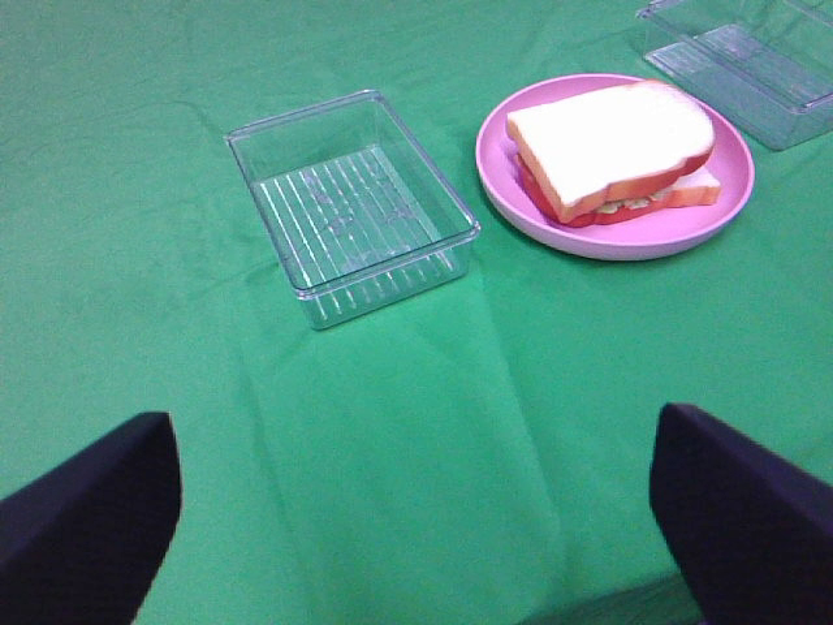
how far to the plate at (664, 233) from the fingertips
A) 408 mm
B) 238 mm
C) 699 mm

A) 408 mm

